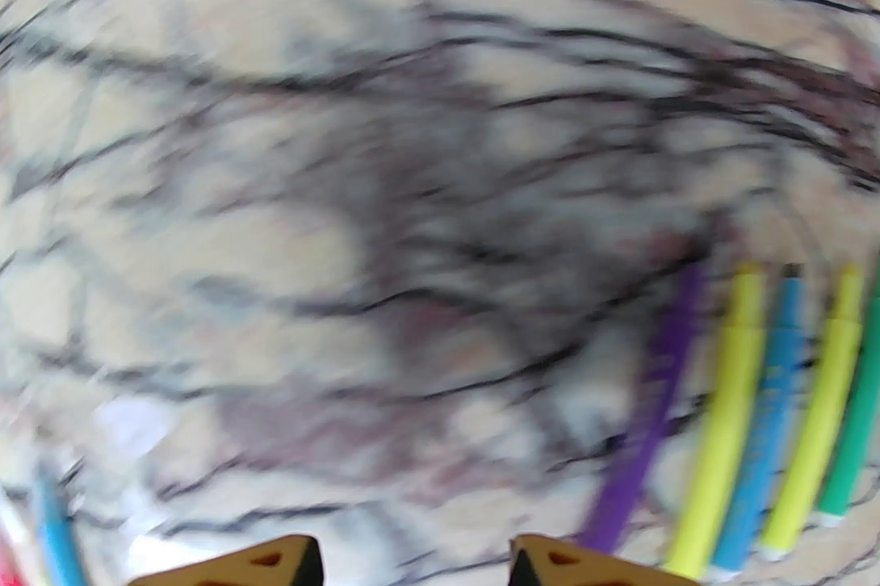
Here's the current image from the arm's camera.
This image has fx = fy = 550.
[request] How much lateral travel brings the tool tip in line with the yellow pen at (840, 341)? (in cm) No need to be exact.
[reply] Right: 16cm.
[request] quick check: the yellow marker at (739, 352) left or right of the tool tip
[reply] Right.
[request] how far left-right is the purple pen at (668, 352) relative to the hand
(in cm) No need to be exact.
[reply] Right: 8cm.
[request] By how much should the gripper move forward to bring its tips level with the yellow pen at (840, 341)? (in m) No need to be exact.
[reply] 0.06m.
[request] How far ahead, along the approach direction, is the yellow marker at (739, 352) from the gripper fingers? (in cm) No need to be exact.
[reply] 7cm.
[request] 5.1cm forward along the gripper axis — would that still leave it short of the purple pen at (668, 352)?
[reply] Yes.
